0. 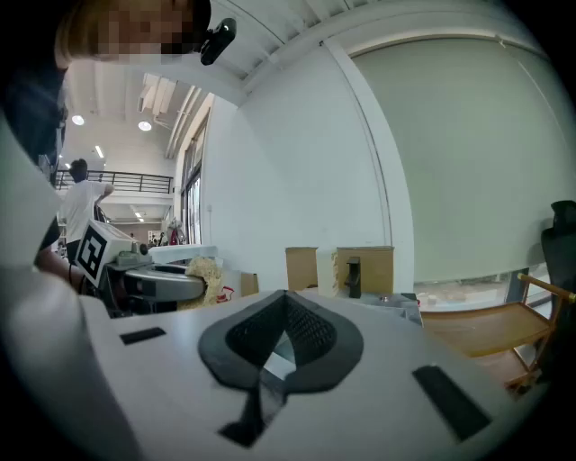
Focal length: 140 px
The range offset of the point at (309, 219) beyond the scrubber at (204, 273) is 654 mm.
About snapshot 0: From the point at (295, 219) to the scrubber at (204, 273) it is 734 mm.
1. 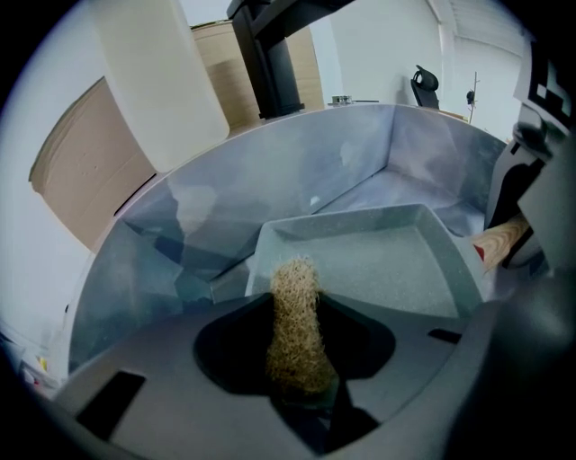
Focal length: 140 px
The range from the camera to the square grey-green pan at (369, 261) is 132 mm.
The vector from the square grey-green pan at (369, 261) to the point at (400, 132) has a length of 258 mm.
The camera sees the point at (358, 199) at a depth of 206 mm.
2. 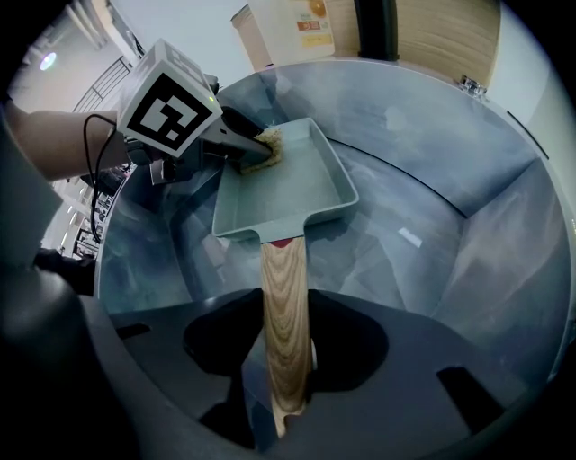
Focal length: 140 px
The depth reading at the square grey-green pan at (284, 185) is 194 mm.
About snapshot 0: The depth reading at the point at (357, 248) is 604 mm.
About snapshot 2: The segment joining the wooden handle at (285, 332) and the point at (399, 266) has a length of 127 mm.
